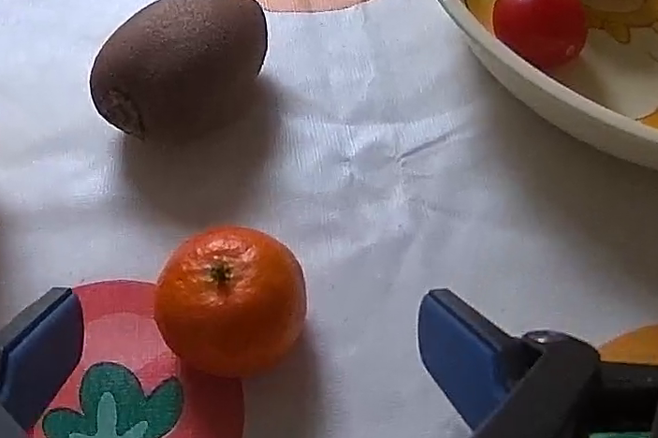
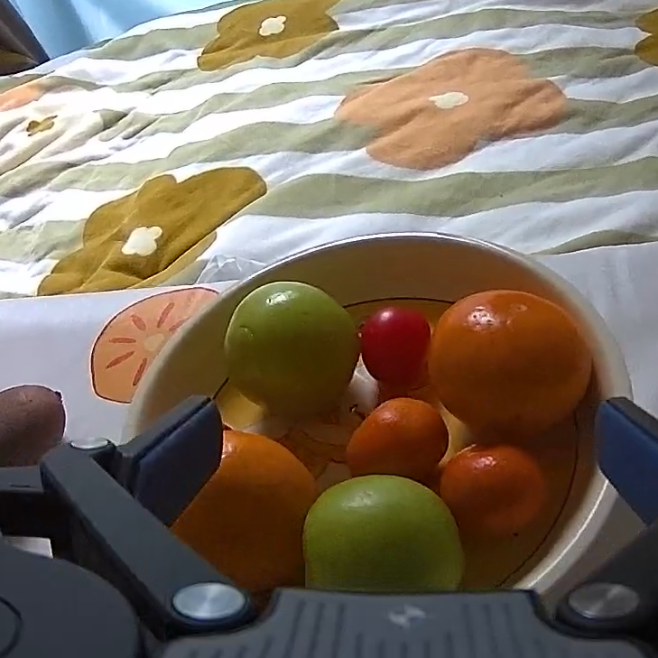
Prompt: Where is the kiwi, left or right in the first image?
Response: left

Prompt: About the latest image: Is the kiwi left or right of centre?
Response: left

